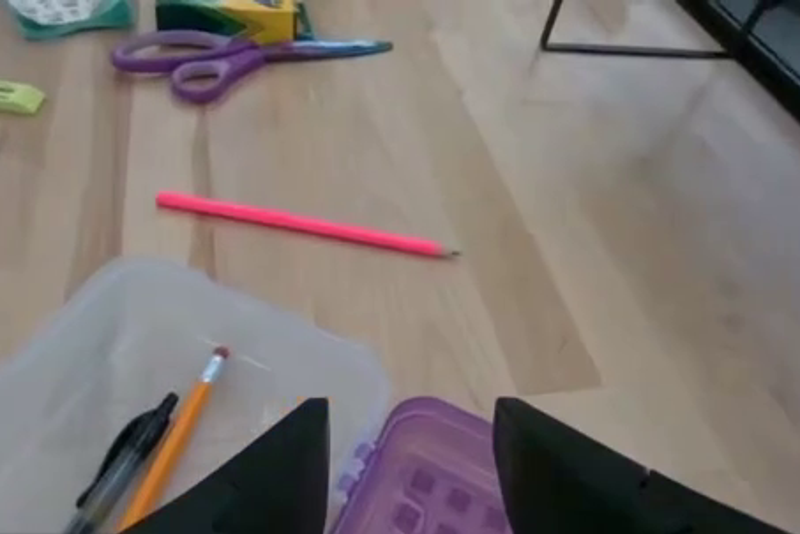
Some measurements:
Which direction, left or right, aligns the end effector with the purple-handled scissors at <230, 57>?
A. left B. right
A. left
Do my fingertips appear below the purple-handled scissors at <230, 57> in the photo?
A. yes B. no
A. yes
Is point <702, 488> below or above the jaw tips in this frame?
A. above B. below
B. below
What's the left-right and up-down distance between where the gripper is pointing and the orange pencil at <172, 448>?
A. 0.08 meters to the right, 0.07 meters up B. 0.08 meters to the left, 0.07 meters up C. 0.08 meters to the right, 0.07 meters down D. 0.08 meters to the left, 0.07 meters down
D. 0.08 meters to the left, 0.07 meters down
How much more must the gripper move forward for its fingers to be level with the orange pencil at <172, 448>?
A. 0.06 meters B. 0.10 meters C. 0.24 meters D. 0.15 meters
B. 0.10 meters
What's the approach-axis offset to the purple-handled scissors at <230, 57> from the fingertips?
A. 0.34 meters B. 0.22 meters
A. 0.34 meters
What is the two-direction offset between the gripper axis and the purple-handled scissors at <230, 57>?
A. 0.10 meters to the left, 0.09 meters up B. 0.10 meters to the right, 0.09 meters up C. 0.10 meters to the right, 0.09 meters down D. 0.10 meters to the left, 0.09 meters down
A. 0.10 meters to the left, 0.09 meters up
